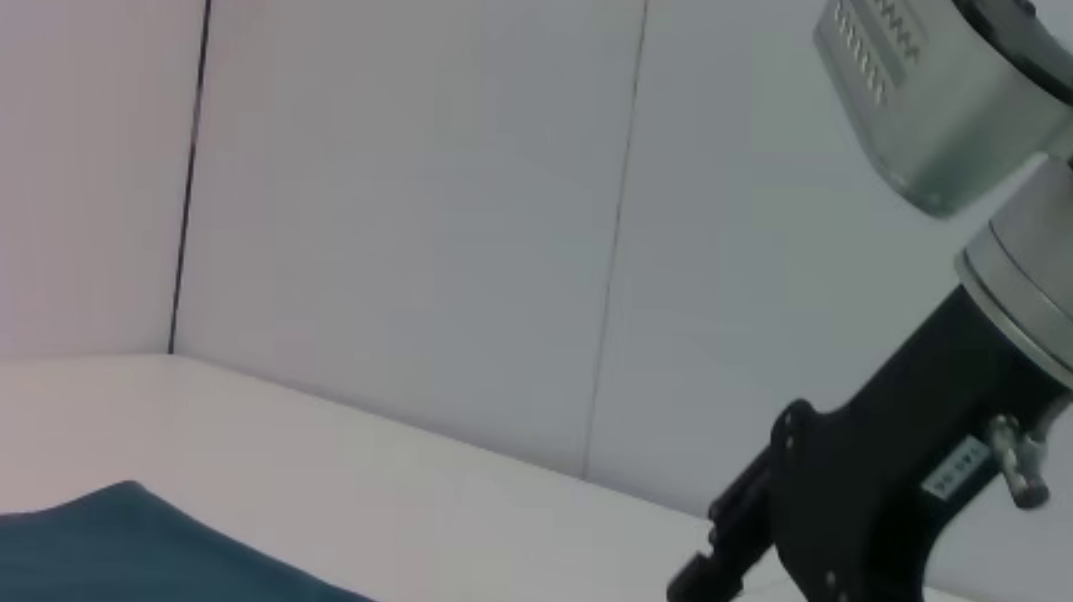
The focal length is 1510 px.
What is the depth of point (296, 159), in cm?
112.0
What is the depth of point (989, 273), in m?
0.470
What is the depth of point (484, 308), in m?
1.040
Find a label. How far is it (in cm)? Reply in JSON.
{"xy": [967, 457], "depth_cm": 48.3}
